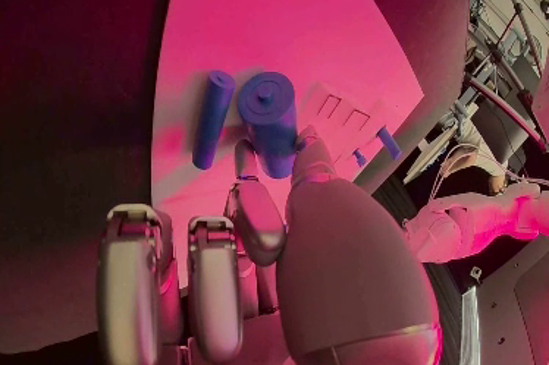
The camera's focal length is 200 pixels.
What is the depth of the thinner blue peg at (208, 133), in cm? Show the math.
Physical size ≈ 4.9 cm
Edge pixels: (201, 169), (223, 72)
Size in pixels = sqrt((223 - 201)^2 + (169 - 72)^2) = 99 px
Depth = focal length * physical size / size in pixels = 200 * 4.9 / 99 = 9.9 cm
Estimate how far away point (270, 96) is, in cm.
10.3
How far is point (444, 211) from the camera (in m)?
0.342
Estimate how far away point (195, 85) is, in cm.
9.1
